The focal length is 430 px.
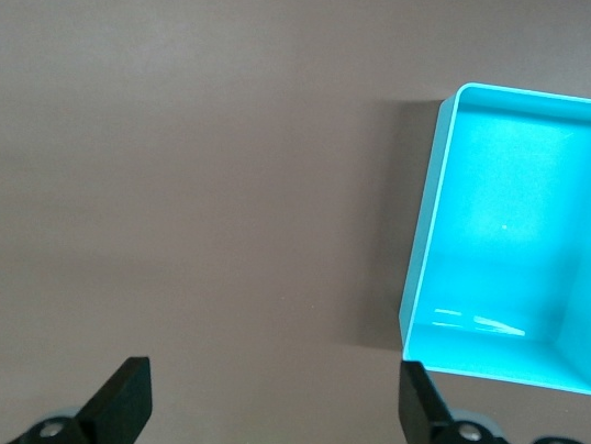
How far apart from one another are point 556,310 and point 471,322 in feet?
0.36

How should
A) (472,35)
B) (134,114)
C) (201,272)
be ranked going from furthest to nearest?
1. (201,272)
2. (134,114)
3. (472,35)

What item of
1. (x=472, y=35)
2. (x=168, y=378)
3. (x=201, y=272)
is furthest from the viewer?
(x=168, y=378)

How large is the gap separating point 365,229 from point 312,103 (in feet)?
0.57

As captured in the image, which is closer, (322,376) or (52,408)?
(322,376)

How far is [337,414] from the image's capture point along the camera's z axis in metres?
0.62

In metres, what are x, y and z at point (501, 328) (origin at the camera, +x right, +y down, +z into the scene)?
(0.280, 0.144, 0.569)

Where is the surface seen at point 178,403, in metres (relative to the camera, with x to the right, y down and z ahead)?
(-0.174, 0.271, 0.641)

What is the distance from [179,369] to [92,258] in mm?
202

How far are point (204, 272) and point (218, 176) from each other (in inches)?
5.28

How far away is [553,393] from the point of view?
58.6 cm

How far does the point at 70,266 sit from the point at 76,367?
159 mm

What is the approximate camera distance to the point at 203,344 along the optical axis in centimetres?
61.5

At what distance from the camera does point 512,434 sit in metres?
0.60

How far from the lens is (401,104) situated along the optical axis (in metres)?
0.52

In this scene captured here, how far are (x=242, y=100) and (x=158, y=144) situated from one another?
0.407ft

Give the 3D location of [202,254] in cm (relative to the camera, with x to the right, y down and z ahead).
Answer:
(-12.6, 4.4, 58.3)

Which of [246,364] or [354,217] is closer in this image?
[354,217]

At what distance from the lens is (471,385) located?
1.948 feet

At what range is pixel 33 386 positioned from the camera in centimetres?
65.5

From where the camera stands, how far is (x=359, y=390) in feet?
2.00

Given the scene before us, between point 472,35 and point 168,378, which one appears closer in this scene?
point 472,35

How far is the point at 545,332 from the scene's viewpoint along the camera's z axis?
0.56 meters
